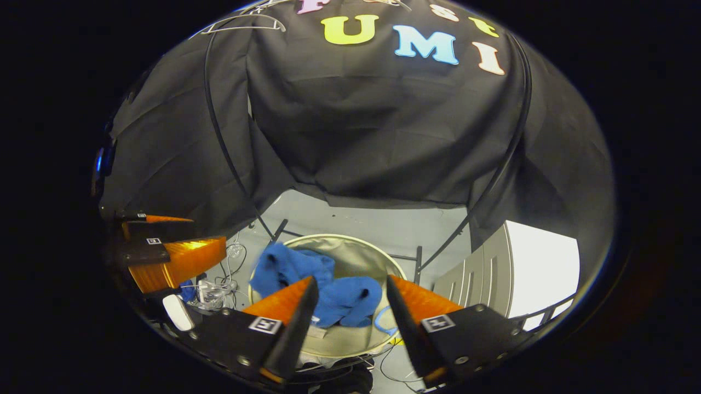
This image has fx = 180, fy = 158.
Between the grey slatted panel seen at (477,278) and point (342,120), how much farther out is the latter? approx. 40.5 centimeters
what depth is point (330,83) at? approx. 65.7 centimeters
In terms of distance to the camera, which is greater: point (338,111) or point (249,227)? point (249,227)
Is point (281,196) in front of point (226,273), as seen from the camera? no
